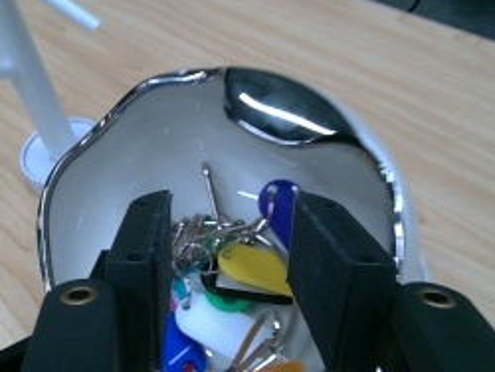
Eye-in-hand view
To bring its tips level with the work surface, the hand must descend 11.5 cm.
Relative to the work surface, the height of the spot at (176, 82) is 10.5 cm.
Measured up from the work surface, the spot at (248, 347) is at 2.4 cm.
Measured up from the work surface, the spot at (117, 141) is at 8.1 cm.
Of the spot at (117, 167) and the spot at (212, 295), the spot at (117, 167) is higher.
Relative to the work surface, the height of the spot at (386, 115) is 0.0 cm.
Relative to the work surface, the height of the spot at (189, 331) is 2.6 cm.
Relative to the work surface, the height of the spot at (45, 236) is 8.0 cm.
